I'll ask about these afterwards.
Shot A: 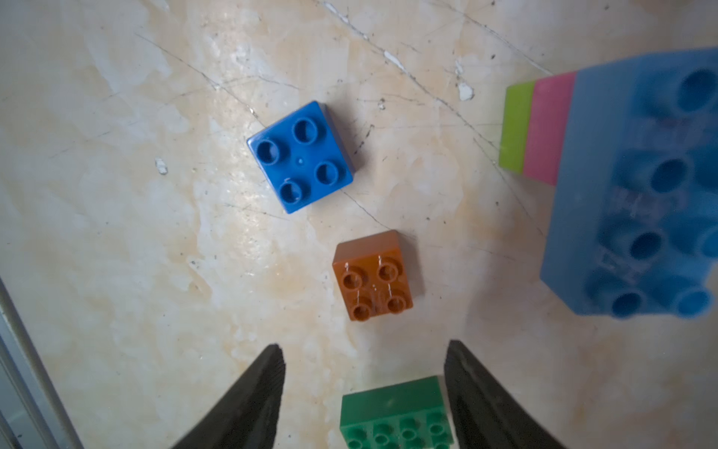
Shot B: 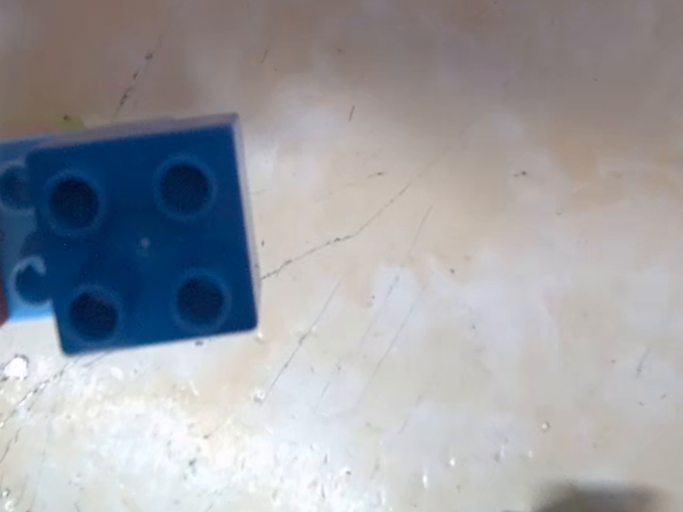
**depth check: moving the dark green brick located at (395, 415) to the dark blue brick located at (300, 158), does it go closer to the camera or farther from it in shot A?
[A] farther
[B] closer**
B

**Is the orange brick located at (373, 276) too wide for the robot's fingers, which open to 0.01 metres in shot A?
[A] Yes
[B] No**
A

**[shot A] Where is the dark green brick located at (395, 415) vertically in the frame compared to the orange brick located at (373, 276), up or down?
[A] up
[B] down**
B

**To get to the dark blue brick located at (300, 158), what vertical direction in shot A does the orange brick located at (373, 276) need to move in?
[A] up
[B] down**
A

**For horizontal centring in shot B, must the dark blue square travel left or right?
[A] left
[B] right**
B

